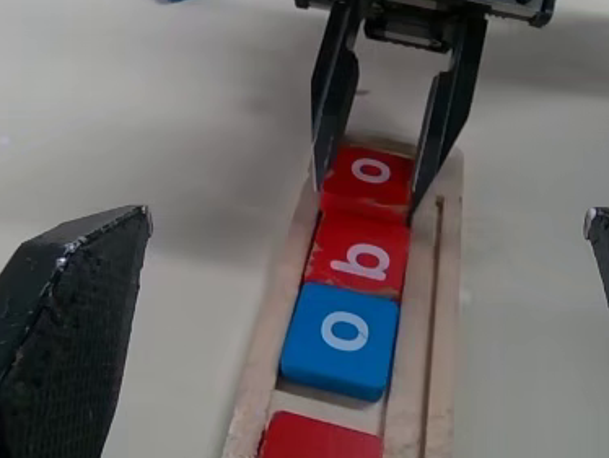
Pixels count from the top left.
[INFO] the spot at (13, 357) range from camera: 6.2 centimeters
[INFO] the wooden tray at (433, 444) depth: 18.1 centimeters
